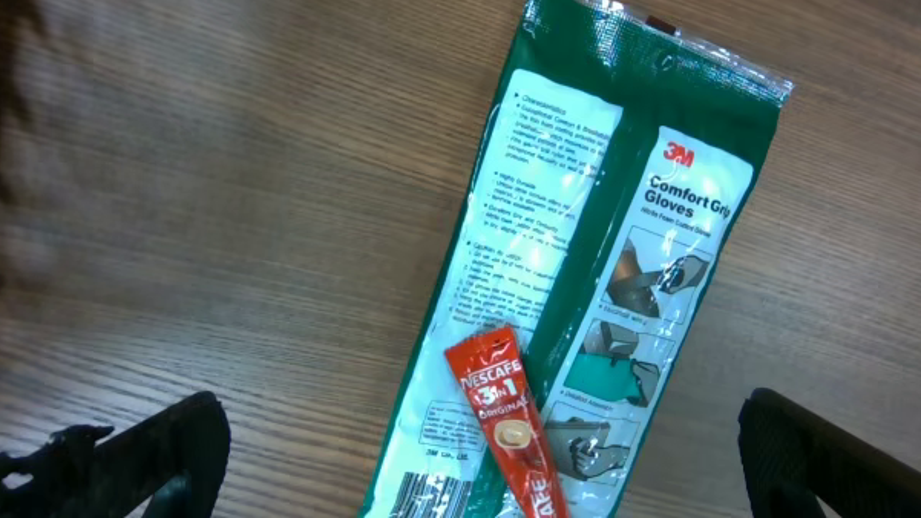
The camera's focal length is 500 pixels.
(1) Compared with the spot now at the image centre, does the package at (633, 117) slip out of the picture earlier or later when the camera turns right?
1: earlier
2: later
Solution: 2
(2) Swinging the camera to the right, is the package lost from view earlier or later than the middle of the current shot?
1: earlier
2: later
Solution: 2
